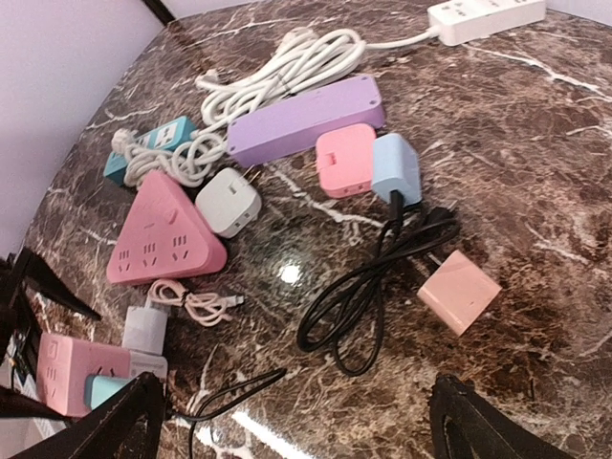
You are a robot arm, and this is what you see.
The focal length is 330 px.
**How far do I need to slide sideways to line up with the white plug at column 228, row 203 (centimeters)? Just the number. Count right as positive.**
-6.8

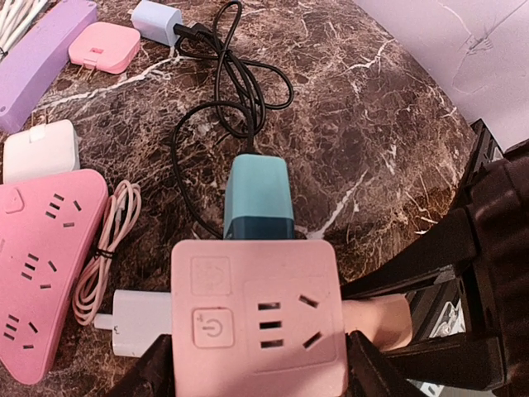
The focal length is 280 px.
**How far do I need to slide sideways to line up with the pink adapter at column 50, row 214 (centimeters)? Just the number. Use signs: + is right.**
-13.2

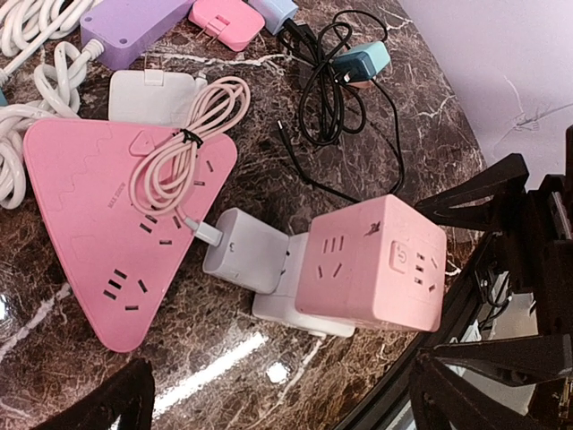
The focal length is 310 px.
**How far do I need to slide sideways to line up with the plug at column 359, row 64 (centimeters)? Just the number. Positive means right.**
7.0

